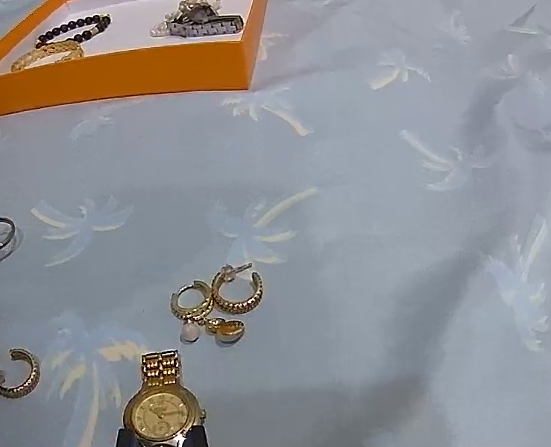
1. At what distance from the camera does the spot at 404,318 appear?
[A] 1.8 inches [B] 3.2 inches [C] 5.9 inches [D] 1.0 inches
[C]
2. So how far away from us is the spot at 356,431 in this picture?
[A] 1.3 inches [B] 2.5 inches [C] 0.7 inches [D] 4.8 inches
[D]
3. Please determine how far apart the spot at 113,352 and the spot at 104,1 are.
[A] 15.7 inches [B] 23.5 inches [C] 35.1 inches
[A]
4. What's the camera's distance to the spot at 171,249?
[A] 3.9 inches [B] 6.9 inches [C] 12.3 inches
[B]
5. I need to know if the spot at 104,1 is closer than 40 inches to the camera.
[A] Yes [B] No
[A]
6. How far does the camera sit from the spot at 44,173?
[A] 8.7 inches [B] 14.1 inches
[A]
